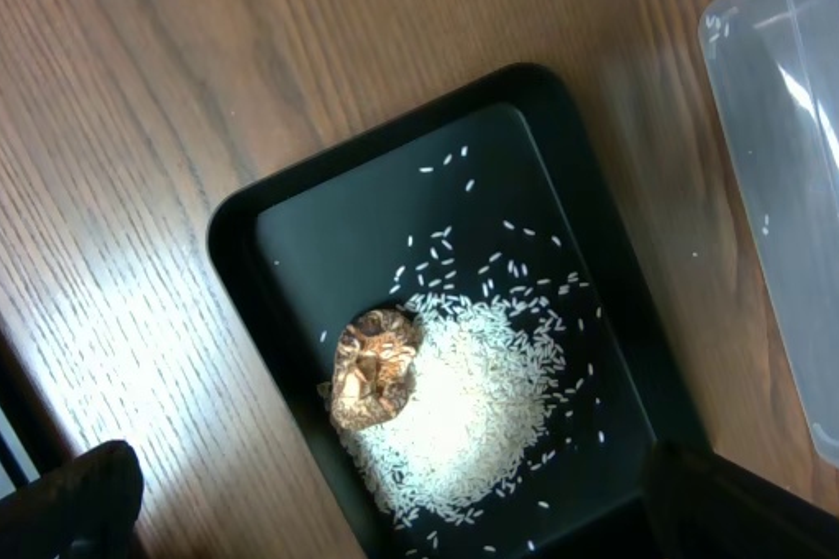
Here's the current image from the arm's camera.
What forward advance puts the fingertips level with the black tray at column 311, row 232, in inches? 7.7
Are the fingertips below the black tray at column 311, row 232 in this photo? yes
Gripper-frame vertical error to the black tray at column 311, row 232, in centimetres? down 3.2
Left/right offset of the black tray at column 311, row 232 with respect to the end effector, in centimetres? left 4.3
